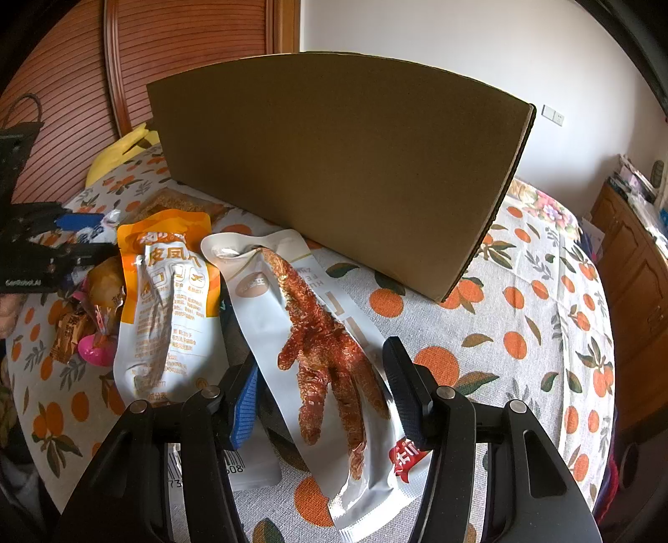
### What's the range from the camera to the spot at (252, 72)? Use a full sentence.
Looking through the camera, the spot at (252, 72) is about 10.2 cm away.

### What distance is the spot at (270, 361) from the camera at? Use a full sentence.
From the lens, the spot at (270, 361) is about 10.1 cm away.

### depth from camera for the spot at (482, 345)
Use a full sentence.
The camera is separated from the spot at (482, 345) by 13.0 cm.

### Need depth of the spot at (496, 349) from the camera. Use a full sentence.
The spot at (496, 349) has a depth from the camera of 12.7 cm.

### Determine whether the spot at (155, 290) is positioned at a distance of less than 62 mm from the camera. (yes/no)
No

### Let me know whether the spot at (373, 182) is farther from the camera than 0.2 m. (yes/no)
No

